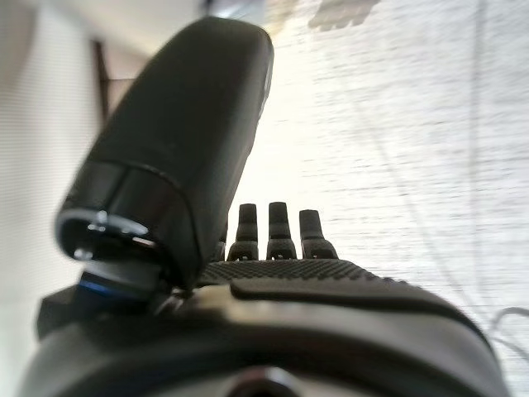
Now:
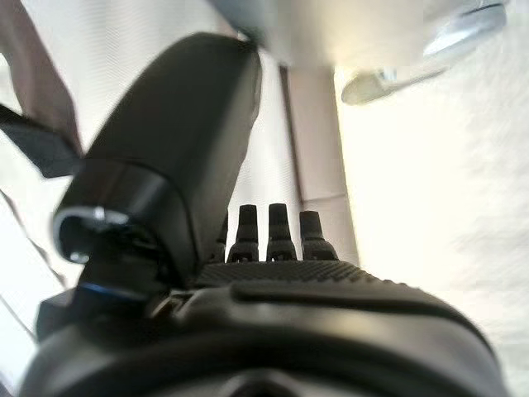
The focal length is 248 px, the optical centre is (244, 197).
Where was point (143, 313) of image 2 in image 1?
on the gripper
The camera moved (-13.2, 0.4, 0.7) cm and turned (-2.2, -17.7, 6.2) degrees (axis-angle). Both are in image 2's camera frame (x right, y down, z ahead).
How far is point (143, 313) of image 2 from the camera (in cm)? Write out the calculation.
Same point in image 1: it moves with the camera, so can't triangulate
Depth by eye ≈ 5.4 cm
